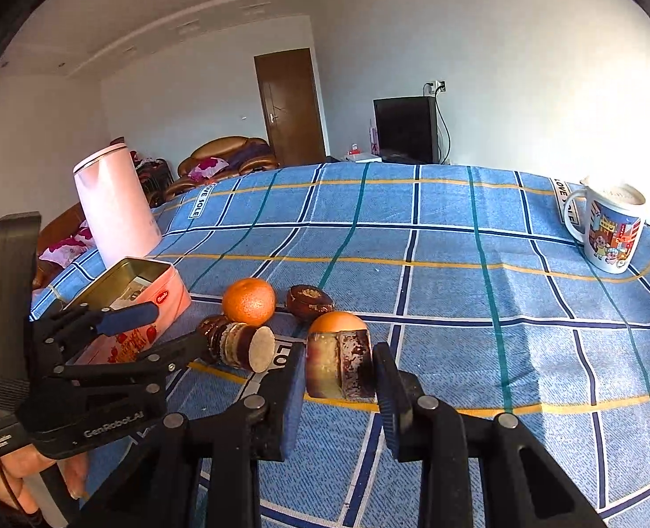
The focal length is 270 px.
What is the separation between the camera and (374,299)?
22.8 centimetres

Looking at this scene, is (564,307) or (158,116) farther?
(158,116)

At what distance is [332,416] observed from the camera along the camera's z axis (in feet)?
0.468

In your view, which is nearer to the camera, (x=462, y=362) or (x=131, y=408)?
(x=131, y=408)

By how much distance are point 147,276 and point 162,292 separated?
107mm

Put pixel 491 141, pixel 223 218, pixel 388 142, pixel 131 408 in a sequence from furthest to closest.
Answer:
pixel 388 142 → pixel 491 141 → pixel 223 218 → pixel 131 408

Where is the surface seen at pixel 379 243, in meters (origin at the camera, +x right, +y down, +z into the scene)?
(0.062, -0.024, 0.303)

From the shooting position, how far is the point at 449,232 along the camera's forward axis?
30.0 cm

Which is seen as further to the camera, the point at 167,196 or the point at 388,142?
the point at 167,196

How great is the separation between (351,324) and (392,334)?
38 mm

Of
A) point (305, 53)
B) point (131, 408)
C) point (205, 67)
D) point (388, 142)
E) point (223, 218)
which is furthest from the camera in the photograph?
point (305, 53)

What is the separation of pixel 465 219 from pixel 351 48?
2.954 meters

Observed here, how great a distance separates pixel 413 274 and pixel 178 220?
0.456m

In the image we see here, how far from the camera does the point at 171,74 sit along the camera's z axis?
2874 mm

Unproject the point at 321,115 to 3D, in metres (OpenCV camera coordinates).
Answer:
(-0.081, -2.419, 3.968)

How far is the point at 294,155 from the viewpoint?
4.172 meters

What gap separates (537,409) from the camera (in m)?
0.105

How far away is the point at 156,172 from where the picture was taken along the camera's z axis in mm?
3257

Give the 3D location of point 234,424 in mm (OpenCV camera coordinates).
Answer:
(-26, 44, 63)

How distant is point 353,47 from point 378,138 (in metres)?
1.273

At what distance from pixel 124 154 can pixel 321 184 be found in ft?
1.183

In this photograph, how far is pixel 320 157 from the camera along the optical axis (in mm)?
4320

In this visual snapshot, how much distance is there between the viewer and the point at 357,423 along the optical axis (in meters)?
0.136
